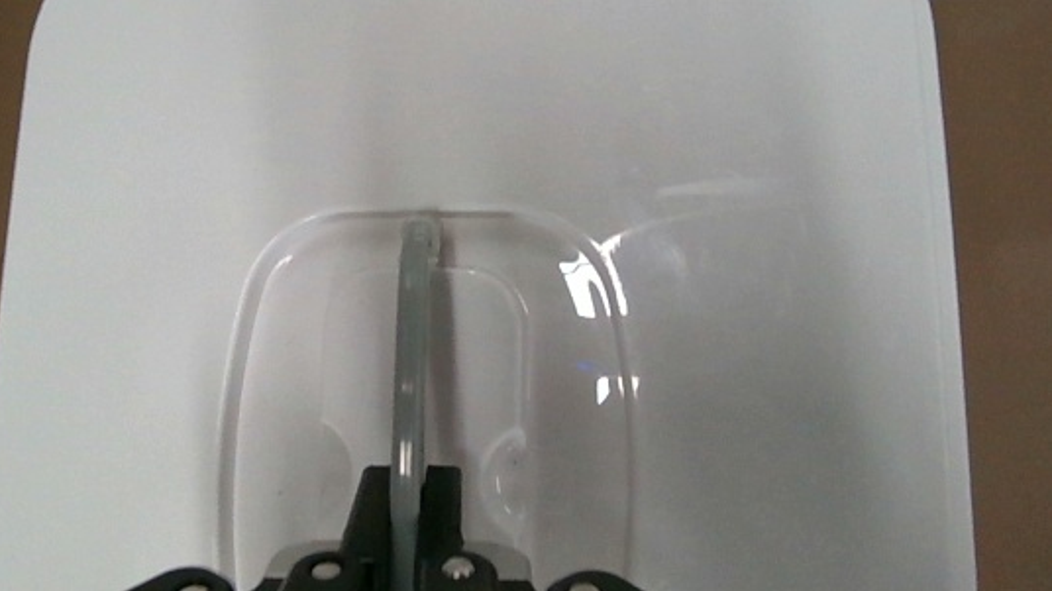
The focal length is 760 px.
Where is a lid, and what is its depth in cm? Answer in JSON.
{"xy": [707, 140], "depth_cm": 18.6}
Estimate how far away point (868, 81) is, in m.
0.179
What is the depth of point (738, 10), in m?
0.188
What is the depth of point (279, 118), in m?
0.201
